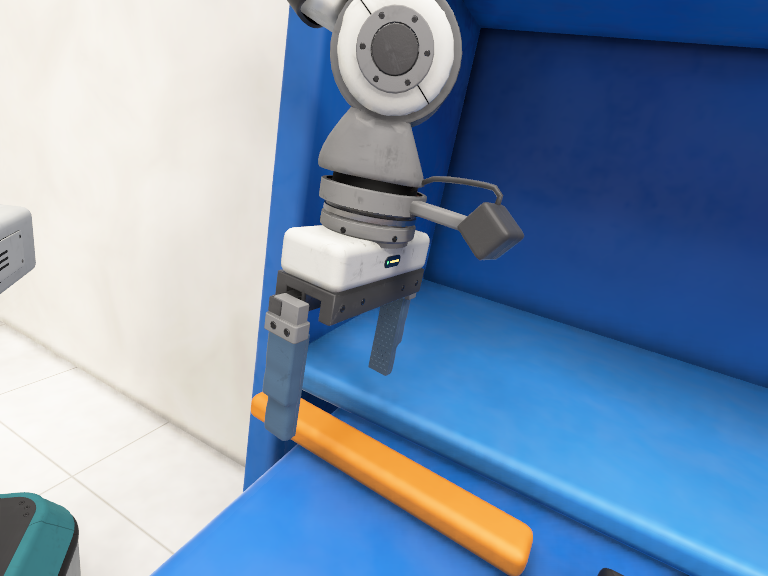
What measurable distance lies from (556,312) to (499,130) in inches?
12.48

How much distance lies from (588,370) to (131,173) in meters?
1.283

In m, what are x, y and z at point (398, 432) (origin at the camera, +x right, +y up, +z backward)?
(0.013, -0.133, -0.380)

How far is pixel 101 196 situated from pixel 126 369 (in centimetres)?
58.8

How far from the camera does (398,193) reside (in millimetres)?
249

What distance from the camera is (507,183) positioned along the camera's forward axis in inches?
27.09

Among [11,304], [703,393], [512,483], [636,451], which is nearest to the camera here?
[512,483]

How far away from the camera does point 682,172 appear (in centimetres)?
58.4

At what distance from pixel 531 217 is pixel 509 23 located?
28.8 cm

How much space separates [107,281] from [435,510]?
4.770ft

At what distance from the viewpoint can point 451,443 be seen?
358 millimetres

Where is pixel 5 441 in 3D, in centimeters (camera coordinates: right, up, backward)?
(-110.0, -44.6, -120.0)

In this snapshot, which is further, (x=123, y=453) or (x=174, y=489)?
(x=123, y=453)

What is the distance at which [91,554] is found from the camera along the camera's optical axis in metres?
0.953

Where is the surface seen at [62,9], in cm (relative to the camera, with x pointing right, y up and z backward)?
(-91.9, 79.6, -118.1)

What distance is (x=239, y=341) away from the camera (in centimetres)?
116.2

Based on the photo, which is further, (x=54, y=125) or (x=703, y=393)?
(x=54, y=125)

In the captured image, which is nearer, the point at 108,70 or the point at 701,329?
the point at 701,329

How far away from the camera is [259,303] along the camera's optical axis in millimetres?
1098

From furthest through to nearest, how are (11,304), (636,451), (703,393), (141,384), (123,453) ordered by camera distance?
(11,304)
(141,384)
(123,453)
(703,393)
(636,451)

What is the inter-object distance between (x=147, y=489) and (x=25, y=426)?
48.1 centimetres

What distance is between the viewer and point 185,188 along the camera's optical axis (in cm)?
112.4

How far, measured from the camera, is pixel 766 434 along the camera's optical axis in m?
0.460
